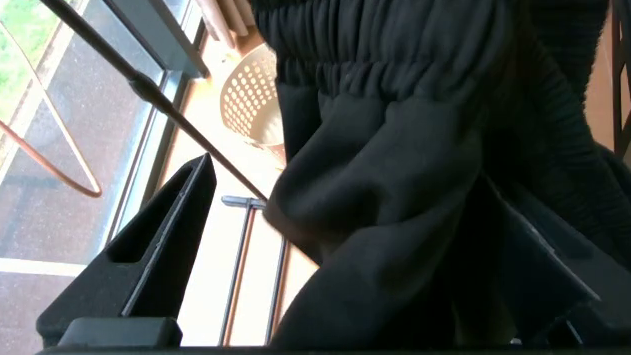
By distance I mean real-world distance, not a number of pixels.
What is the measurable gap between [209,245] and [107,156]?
0.491 metres

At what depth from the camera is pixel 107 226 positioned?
3.805 ft

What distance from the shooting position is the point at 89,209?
1.112 metres

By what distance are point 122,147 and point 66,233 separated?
36.5 centimetres

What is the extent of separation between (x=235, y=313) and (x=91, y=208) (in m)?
0.621

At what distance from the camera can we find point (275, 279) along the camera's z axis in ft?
3.797

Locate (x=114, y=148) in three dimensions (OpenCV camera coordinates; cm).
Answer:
(-74.9, -10.8, 120.4)

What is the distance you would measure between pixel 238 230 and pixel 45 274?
599 millimetres

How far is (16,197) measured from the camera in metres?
0.867

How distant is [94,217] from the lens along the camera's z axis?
3.725ft

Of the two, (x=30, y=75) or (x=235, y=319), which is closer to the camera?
(x=30, y=75)

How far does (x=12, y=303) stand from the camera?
0.898 m

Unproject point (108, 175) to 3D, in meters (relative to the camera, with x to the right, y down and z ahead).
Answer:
(-0.755, -0.007, 1.178)

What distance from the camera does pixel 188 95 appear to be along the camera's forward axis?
4.649 ft

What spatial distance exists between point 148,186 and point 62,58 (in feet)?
1.583

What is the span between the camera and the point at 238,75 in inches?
45.99

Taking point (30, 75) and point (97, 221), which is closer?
point (30, 75)

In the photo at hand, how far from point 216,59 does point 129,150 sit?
0.562m

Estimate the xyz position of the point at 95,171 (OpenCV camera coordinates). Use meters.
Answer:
(-0.764, -0.021, 1.121)

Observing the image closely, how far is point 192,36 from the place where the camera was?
145.9 centimetres

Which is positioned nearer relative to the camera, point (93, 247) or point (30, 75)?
point (30, 75)
